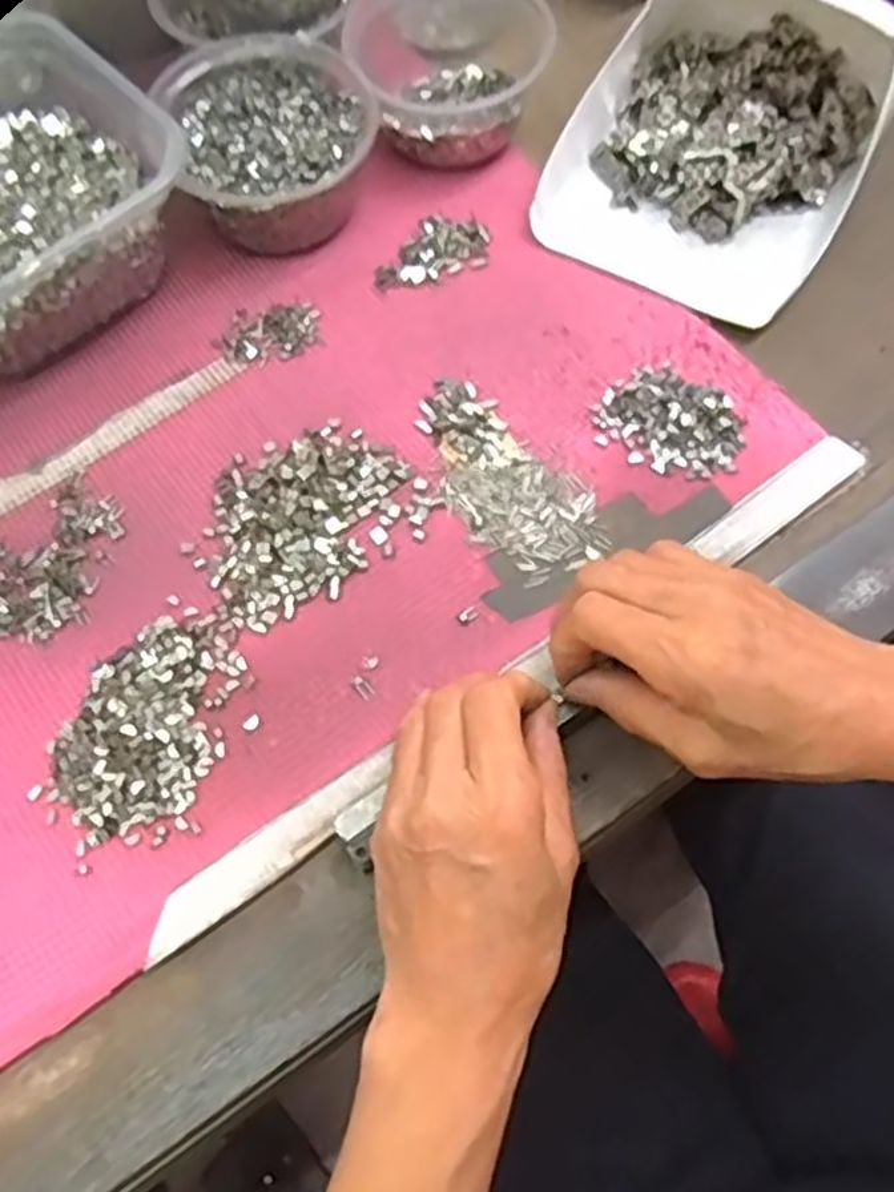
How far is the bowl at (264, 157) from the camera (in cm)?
50.0
